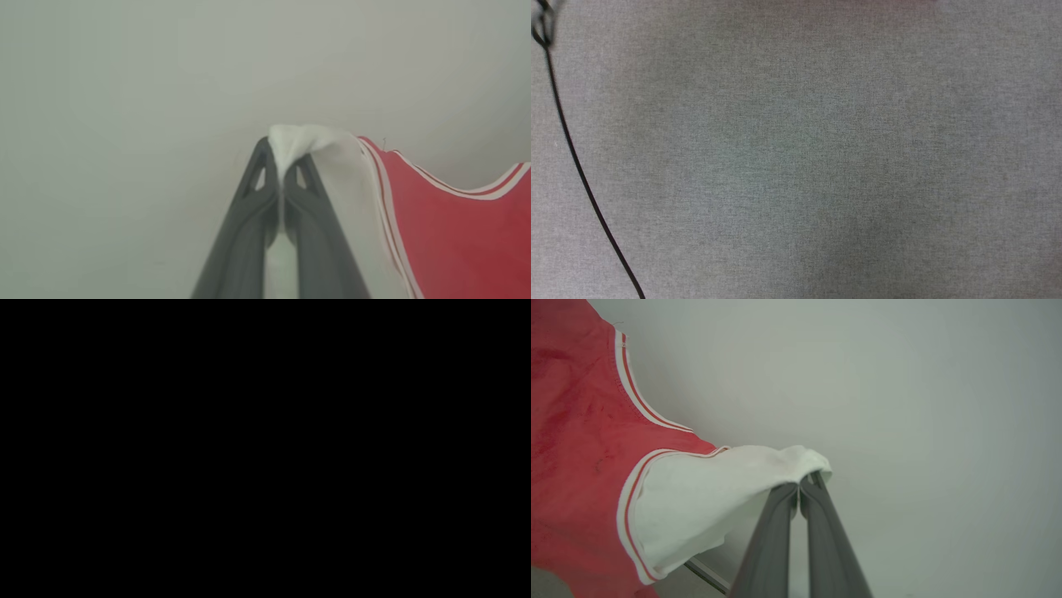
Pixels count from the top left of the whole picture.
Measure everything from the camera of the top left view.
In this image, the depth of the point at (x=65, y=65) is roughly 28.7 centimetres.
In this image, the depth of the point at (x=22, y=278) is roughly 36.9 centimetres.
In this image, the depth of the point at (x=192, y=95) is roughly 30.9 centimetres.
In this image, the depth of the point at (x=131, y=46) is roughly 28.6 centimetres.
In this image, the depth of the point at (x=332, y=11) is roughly 29.0 centimetres.
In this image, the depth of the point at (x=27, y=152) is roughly 31.4 centimetres.
